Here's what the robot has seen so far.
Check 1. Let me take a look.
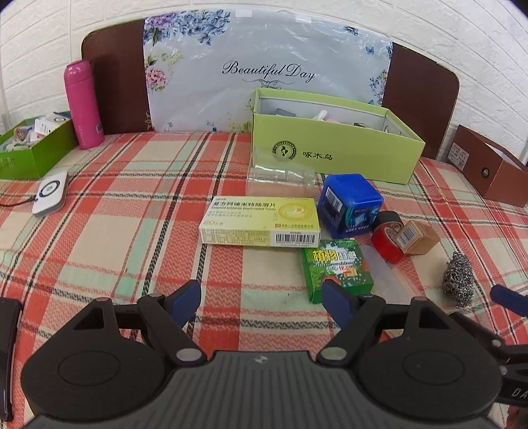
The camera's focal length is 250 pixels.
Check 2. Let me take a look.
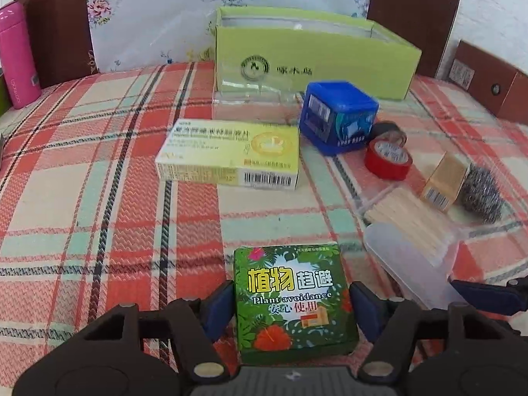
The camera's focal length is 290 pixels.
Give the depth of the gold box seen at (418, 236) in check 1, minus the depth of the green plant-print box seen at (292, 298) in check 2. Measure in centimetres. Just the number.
8.5

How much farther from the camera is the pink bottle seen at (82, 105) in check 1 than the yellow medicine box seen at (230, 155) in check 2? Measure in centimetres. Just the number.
12.8

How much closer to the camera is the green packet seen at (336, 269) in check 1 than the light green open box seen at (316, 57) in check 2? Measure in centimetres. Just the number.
9.6

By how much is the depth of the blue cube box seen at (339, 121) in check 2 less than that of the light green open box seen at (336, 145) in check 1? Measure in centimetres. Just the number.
9.2

